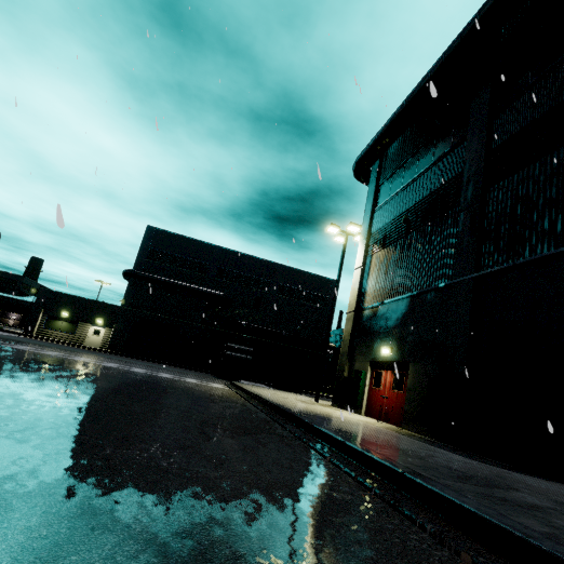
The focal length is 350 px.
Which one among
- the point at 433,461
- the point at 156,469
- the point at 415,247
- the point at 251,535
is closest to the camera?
the point at 251,535

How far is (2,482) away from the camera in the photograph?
247 cm

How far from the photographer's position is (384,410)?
1321 cm

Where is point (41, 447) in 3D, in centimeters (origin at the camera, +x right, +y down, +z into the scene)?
(-231, 161, 335)

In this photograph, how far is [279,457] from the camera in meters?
4.89

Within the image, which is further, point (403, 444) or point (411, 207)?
point (411, 207)

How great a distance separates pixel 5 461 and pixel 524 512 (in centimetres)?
493

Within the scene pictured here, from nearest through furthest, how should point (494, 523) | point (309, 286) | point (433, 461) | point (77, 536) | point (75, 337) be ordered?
1. point (77, 536)
2. point (494, 523)
3. point (433, 461)
4. point (75, 337)
5. point (309, 286)

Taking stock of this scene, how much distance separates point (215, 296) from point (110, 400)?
34.4m

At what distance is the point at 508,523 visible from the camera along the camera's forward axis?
2.83 m

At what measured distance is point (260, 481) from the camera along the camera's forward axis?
11.9 feet

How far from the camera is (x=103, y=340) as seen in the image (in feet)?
125

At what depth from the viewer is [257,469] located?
13.3ft

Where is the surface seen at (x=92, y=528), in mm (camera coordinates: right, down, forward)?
(-1147, 1503, 2072)

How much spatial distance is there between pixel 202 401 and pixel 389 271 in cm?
1002

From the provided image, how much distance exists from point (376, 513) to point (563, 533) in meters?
1.66

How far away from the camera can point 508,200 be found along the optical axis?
998 centimetres

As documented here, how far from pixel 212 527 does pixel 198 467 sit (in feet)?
4.65

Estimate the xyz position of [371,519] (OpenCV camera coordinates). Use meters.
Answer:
(0.85, 2.25, 3.13)

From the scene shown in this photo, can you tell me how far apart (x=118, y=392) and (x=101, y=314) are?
113ft

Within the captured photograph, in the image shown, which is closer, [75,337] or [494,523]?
[494,523]

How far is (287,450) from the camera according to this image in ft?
18.2

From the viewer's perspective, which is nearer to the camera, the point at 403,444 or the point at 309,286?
the point at 403,444
